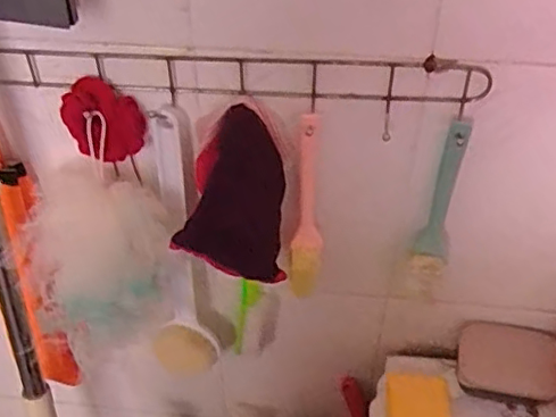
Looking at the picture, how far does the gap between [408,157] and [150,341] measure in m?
0.364

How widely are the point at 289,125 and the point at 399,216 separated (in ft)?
0.505

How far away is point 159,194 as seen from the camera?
642 millimetres

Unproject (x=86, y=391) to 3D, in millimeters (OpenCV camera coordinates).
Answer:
(-278, 266, 952)

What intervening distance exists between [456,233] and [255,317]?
0.822 feet

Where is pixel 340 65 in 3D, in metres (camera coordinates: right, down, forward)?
(0.051, -0.118, 0.559)

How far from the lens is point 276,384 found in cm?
89.0

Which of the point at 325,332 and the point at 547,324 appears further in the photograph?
the point at 325,332

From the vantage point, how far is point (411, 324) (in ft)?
2.559

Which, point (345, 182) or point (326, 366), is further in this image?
point (326, 366)

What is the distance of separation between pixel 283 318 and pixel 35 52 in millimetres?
408

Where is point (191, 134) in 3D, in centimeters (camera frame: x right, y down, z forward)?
(-7.9, -6.7, 61.4)

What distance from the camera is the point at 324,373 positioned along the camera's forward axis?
866 mm

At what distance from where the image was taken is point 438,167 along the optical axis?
0.616 meters

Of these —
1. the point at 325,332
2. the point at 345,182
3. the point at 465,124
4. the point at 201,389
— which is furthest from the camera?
the point at 201,389

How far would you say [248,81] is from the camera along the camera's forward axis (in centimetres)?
58.7

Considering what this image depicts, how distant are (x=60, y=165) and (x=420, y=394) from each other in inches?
17.38

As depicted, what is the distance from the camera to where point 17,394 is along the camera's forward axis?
96.2 cm

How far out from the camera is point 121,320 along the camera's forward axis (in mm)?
697

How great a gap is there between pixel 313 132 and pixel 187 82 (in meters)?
0.119

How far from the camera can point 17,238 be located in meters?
0.676

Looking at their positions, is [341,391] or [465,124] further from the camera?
[341,391]

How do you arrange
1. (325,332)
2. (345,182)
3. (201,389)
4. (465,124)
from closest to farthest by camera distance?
(465,124)
(345,182)
(325,332)
(201,389)
